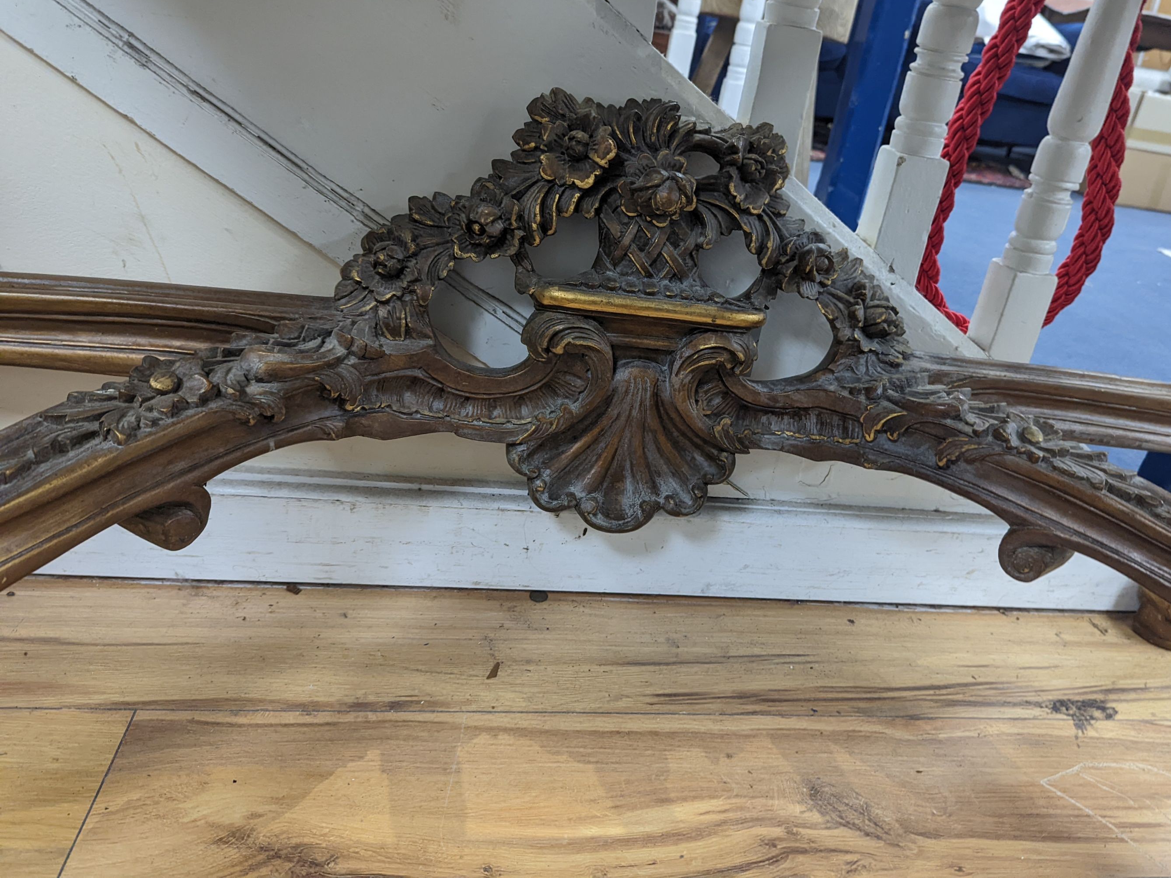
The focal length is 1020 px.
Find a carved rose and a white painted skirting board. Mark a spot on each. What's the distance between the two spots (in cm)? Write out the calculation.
Carved rose: pixel (567, 140), depth ≈ 68.7 cm
White painted skirting board: pixel (587, 558), depth ≈ 90.8 cm
Offset across the image ≈ 32.1 cm
Depth offset = 90.8 - 68.7 = 22.1 cm
Total distance = √(offset across the image² + depth offset²) = √(32.1² + 22.1²) = 39.0 cm
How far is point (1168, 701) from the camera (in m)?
0.903
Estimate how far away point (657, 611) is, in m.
0.911
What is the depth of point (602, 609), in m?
0.905
